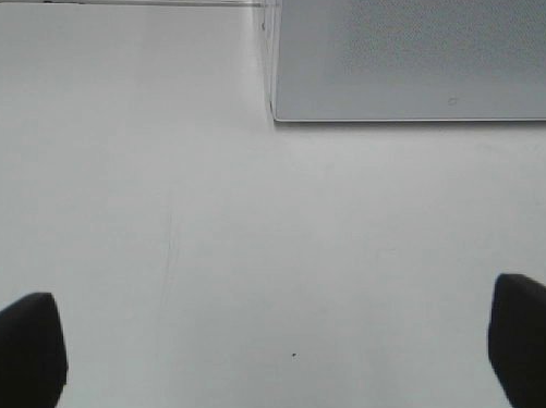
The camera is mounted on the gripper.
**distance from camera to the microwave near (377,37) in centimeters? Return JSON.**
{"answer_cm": 43.8}

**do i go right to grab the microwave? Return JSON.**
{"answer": true}

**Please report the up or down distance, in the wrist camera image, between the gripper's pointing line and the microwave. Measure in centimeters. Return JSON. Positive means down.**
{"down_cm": -3.3}

